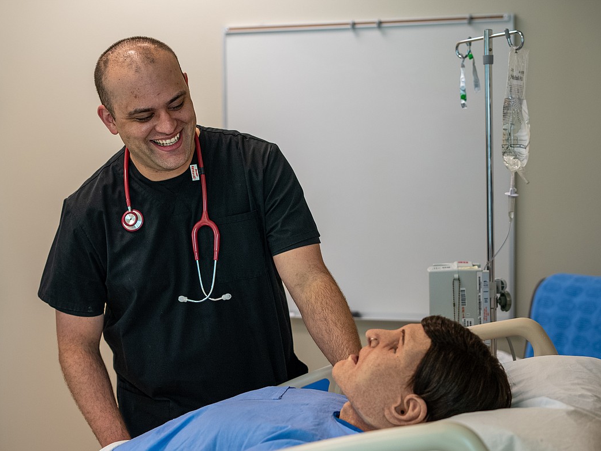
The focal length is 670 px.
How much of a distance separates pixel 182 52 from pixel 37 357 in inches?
62.4

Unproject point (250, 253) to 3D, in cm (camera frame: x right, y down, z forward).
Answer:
(-12, 7, 163)

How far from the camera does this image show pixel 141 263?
63.0 inches

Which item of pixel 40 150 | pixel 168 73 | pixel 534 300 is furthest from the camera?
pixel 40 150

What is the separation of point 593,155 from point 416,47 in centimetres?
84

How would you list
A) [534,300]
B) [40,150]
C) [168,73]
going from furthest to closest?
1. [40,150]
2. [534,300]
3. [168,73]

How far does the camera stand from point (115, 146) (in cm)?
303

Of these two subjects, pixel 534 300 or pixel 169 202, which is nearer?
pixel 169 202

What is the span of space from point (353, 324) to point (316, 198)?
1385 mm

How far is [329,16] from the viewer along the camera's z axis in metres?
2.84

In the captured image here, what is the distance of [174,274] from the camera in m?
1.61

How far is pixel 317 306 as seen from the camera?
1.54 metres

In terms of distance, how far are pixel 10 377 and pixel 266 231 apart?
2110mm

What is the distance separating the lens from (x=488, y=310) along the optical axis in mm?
2119

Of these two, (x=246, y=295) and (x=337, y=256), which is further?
(x=337, y=256)

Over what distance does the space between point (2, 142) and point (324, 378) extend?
2.19 metres

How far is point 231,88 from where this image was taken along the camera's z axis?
114 inches

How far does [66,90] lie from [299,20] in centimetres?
111

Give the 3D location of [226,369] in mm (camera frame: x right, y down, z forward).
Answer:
(-181, 353, 1623)

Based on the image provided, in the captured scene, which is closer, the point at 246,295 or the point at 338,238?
the point at 246,295

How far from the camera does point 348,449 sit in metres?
0.87

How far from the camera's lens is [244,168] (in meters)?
1.67

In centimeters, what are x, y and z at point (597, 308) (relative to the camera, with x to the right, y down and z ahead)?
(103, 29, 234)
